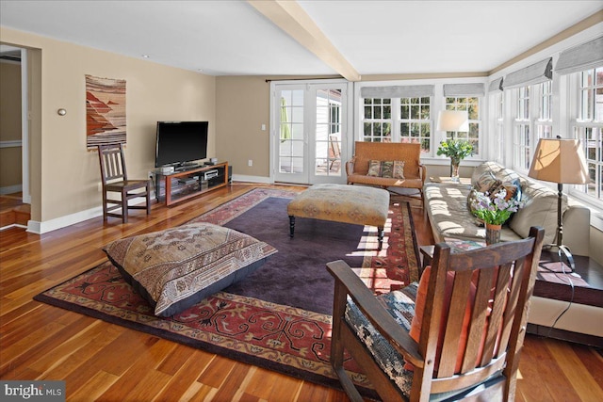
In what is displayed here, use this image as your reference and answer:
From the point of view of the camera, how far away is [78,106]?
183 inches

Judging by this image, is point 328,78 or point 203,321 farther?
point 328,78

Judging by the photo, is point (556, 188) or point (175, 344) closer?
point (175, 344)

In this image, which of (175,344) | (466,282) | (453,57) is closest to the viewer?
(466,282)

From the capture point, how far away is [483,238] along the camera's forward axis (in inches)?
116

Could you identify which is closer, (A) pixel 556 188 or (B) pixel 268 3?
(B) pixel 268 3

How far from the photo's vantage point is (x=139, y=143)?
226 inches

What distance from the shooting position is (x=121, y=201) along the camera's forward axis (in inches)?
203

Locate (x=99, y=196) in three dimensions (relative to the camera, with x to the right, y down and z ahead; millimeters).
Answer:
(-2710, -63, 5062)

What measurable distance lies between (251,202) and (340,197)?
213 cm

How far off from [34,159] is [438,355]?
4.72 meters

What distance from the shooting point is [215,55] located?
17.2 ft

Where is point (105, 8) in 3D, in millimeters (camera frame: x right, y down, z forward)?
(-1666, -1630, 3201)

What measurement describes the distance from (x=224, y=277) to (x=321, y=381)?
106cm

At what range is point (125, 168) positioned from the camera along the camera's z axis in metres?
5.20

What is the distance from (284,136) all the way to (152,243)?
5.19m

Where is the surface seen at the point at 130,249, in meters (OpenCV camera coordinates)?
(-1.23, 0.35, 2.71)

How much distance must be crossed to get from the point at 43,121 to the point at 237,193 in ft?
10.1

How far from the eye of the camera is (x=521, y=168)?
4.89 m

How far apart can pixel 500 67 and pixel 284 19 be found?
4268mm

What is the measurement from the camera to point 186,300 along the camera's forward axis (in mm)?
2391

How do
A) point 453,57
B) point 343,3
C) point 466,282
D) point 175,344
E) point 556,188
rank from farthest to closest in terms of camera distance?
point 453,57, point 556,188, point 343,3, point 175,344, point 466,282

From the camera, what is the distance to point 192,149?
6578mm
